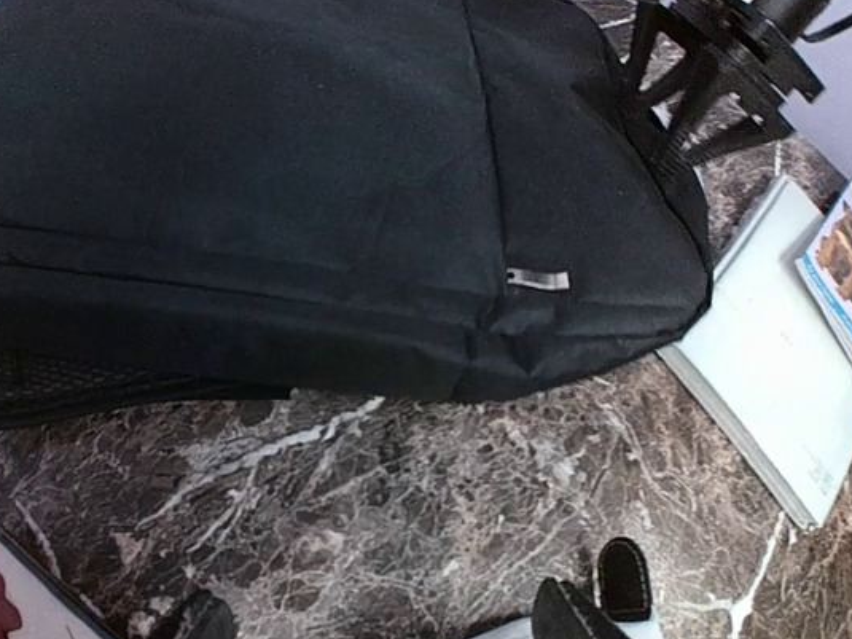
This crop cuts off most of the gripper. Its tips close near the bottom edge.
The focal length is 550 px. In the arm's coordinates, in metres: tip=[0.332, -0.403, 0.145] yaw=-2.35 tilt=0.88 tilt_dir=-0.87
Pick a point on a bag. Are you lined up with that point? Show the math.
Bag: at (274, 164)
Spot straight below the gripper: (349, 592)
Offset right in the picture ≈ -0.034 m
Offset up in the picture ≈ 0.159 m
Picture right, in the arm's axes = (cos(yaw), sin(yaw)) = (cos(-2.35), sin(-2.35)) = (-0.703, -0.711)
Picture up, in the arm's axes = (-sin(yaw), cos(yaw)) = (0.711, -0.703)
Move = offset right × picture right + offset up × picture up = -0.034 × (-0.703, -0.711) + 0.159 × (0.711, -0.703) = (0.137, -0.088) m
New position = tip + move = (0.332, -0.403) + (0.137, -0.088) = (0.469, -0.491) m
Distance to move = √(0.137² + (-0.088)²) = 0.163 m
Lined up (within 0.02 m)? 0.163 ≥ 0.02, so no
